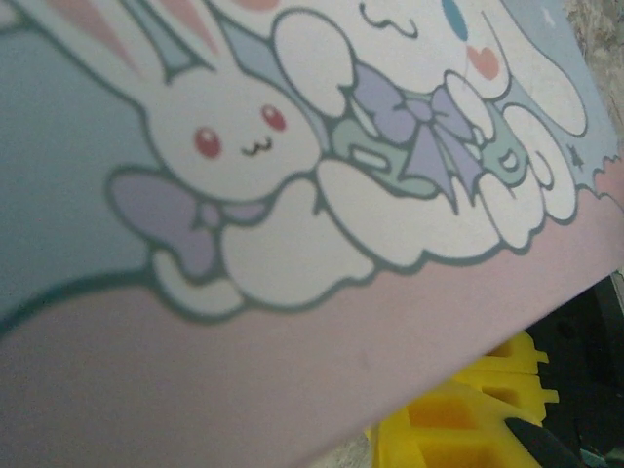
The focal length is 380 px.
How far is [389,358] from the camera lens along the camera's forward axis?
0.164ft

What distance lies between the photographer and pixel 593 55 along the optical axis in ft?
1.214

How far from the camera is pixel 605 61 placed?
0.387 meters

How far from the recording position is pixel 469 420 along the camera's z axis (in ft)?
0.205

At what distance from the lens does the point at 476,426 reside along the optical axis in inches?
2.38

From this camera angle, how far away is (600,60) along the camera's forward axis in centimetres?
37.9

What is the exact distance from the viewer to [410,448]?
56 mm

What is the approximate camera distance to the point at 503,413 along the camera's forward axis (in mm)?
64
